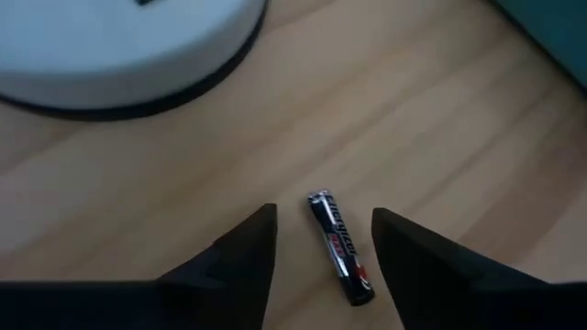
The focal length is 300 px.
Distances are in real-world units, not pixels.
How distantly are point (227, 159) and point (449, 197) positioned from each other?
9.0 cm

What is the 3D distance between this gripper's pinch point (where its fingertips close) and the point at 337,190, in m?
0.012

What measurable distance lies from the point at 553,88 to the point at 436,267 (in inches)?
5.51

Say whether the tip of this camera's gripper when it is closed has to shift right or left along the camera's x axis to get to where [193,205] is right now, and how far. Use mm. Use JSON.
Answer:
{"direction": "left", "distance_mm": 44}

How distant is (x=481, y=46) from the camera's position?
5.50 inches

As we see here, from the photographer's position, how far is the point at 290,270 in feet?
0.336

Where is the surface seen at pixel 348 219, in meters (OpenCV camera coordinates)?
(0.019, 0.019, 0.110)

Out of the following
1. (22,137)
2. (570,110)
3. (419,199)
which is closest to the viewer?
(22,137)

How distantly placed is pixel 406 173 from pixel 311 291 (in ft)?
0.192

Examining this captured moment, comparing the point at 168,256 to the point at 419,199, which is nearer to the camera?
the point at 168,256

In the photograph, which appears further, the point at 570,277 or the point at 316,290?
the point at 570,277

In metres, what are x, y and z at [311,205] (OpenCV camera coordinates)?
(0.006, 0.014, 0.106)

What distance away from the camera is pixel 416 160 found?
0.398 feet

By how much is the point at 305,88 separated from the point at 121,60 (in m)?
0.062

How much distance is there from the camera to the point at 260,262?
0.081m

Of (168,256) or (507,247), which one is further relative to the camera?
(507,247)

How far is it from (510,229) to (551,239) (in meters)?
0.023

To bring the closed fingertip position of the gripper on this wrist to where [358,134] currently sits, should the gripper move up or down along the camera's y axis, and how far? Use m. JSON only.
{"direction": "up", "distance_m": 0.032}

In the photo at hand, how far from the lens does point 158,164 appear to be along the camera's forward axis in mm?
98

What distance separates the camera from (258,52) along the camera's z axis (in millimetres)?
113

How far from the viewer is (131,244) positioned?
0.303 feet

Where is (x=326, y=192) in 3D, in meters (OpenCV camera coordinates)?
(0.011, 0.009, 0.108)

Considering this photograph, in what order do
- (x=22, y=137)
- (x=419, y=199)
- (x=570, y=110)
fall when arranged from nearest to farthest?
(x=22, y=137)
(x=419, y=199)
(x=570, y=110)

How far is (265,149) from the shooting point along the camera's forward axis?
107mm

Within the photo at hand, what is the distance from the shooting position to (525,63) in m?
0.144

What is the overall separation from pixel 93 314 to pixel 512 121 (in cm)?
16.6

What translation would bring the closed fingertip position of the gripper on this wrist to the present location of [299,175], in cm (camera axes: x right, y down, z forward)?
(-0.9, -1.6, -0.1)
